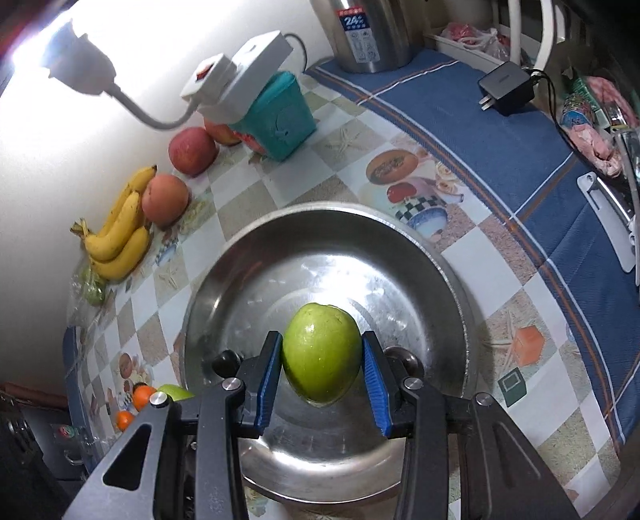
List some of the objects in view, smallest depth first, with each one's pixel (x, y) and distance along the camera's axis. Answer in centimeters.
stainless steel bowl: [360, 261]; 19.0 cm
teal plastic container: [280, 119]; 21.4 cm
red apple: [165, 198]; 26.5 cm
red apple: [192, 150]; 28.0 cm
yellow banana bunch: [138, 182]; 28.1 cm
red apple: [223, 135]; 28.3 cm
yellow banana bunch: [135, 248]; 29.6 cm

